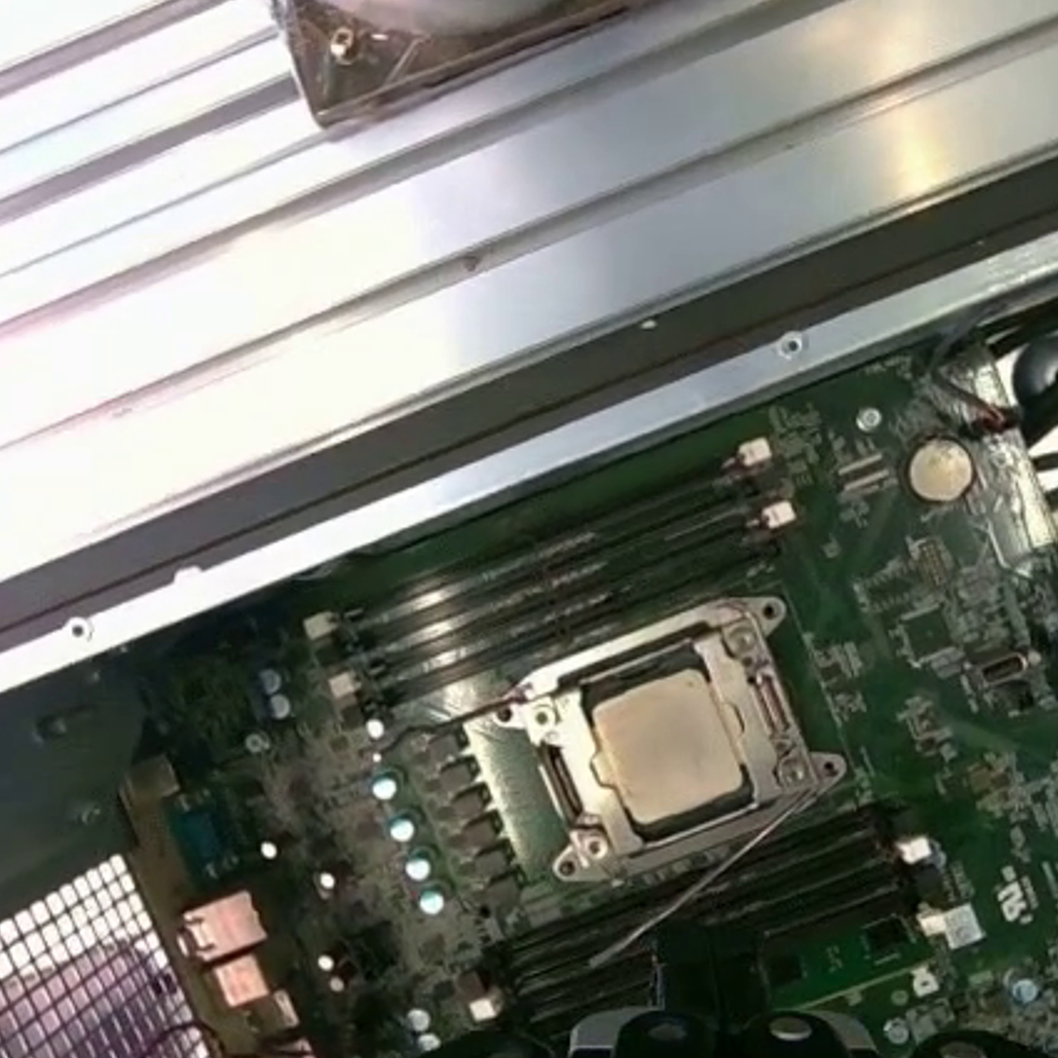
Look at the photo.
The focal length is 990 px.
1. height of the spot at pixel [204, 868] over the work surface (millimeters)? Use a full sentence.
The spot at pixel [204, 868] is 39 mm above the work surface.
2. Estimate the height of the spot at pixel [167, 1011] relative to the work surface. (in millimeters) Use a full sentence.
Relative to the work surface, the height of the spot at pixel [167, 1011] is 78 mm.
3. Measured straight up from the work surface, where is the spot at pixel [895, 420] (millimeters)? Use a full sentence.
Relative to the work surface, the height of the spot at pixel [895, 420] is 28 mm.
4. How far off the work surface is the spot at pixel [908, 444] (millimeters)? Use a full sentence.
Relative to the work surface, the height of the spot at pixel [908, 444] is 29 mm.
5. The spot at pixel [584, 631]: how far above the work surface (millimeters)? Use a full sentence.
Relative to the work surface, the height of the spot at pixel [584, 631] is 32 mm.
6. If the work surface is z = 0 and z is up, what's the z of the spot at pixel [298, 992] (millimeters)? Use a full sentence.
Relative to the work surface, the height of the spot at pixel [298, 992] is 42 mm.
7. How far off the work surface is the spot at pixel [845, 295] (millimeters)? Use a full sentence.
Measured up from the work surface, the spot at pixel [845, 295] is at 176 mm.
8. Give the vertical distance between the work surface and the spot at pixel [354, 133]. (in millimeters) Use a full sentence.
The spot at pixel [354, 133] is 0 mm above the work surface.
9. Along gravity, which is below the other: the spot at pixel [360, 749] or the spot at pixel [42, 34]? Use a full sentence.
The one that's lower is the spot at pixel [42, 34].
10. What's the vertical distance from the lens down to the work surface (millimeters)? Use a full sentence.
The camera is 351 mm above the work surface.
